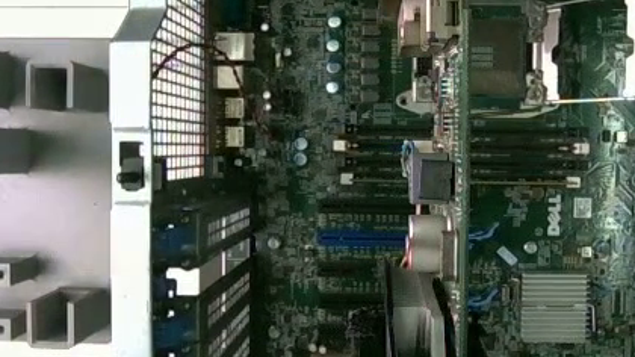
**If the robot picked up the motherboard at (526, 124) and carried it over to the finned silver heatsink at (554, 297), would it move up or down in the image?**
Down.

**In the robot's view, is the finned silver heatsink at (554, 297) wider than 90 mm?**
No.

